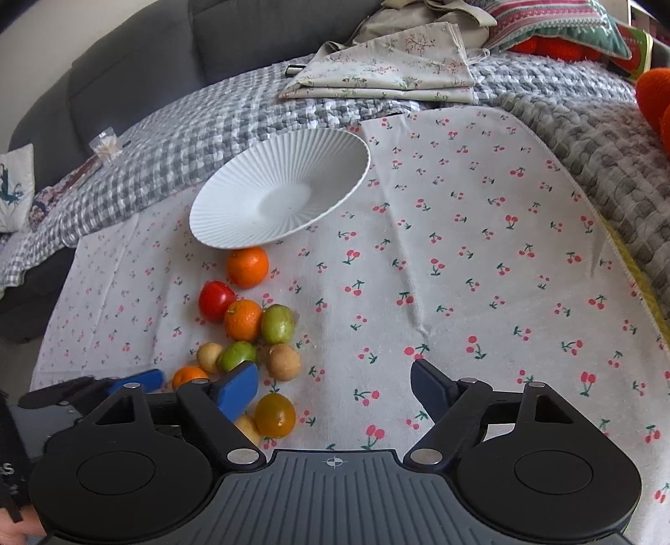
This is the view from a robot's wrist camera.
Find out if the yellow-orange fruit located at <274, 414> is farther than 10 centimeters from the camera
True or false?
True
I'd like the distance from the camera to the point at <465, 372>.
About 19.7 centimeters
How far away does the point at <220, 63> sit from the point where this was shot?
About 70.1 centimeters
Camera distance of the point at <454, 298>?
About 23.1 centimeters
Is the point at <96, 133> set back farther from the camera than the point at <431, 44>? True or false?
True
